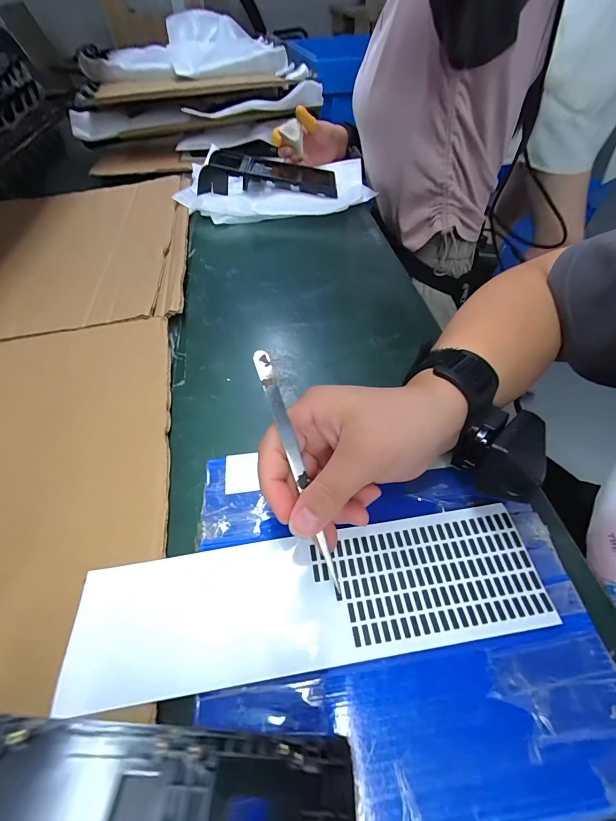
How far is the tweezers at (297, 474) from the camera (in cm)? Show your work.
Opposite edges: (257, 350), (340, 597)
True span parallel to the image plane: about 14.4 cm
Span in the image = sqrt((340 - 257)^2 + (597 - 350)^2) = 261 px
Focal length: about 340 px
Depth = focal length * true span / span in the image = 340 * 14.4 / 261 = 18.8 cm
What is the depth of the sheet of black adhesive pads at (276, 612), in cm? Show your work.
Opposite edges: (65, 655), (536, 566)
True span parallel to the image plane: about 26.4 cm
Span in the image = sqrt((536 - 65)^2 + (655 - 566)^2) = 479 px
Depth = focal length * true span / span in the image = 340 * 26.4 / 479 = 18.7 cm
